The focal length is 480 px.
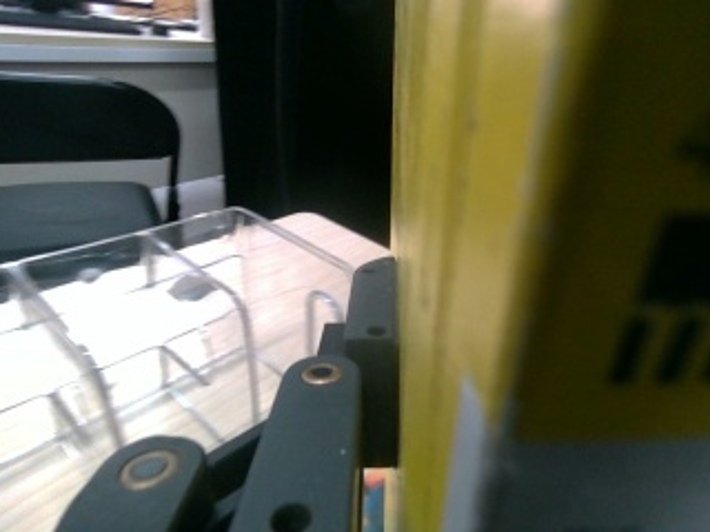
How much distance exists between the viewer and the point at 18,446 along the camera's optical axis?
1.152 feet

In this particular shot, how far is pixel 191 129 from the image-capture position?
1778mm

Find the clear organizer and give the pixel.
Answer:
[83,333]

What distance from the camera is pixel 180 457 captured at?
2.63 inches

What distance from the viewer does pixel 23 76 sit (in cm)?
80.6

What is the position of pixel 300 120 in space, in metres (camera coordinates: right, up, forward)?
(-0.174, 0.473, 1.582)

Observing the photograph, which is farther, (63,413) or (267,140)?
(267,140)

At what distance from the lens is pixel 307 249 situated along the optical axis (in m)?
0.353

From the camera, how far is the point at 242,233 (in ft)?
1.335

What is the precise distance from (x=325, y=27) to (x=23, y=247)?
968 mm

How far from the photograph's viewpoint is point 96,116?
2.938 ft

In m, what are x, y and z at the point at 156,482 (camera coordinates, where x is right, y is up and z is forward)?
(-0.025, -0.028, 0.063)

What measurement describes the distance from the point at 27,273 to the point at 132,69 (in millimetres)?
1463

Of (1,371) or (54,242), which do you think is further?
(54,242)

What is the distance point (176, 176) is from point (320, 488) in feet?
3.789

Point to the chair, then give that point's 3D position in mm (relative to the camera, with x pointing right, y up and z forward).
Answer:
(41,123), at (-543, 249, 869)

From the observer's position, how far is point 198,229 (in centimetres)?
38.0

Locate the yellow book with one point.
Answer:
(582, 242)

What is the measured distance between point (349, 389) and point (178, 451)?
1.06 inches

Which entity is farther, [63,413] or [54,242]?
[54,242]
